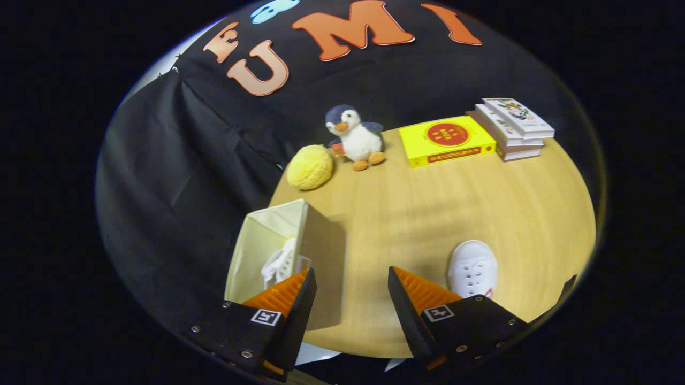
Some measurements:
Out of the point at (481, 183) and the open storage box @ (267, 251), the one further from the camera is the open storage box @ (267, 251).
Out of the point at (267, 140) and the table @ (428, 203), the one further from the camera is the point at (267, 140).
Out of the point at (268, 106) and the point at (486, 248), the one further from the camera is the point at (268, 106).
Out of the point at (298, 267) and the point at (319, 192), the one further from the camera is the point at (319, 192).
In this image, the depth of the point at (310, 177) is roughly 51.6 cm.
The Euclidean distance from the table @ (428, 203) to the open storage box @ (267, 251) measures 40.3 cm.
